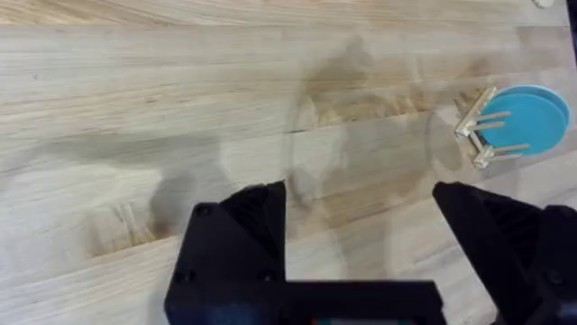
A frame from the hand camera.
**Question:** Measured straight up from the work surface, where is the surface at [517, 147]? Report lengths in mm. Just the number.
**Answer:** 56

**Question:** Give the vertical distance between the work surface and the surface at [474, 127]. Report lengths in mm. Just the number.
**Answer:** 17

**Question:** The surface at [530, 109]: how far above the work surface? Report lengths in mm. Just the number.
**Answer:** 92

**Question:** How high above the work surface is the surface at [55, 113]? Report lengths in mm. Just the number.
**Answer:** 0

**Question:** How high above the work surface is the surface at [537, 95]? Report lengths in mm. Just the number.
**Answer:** 99

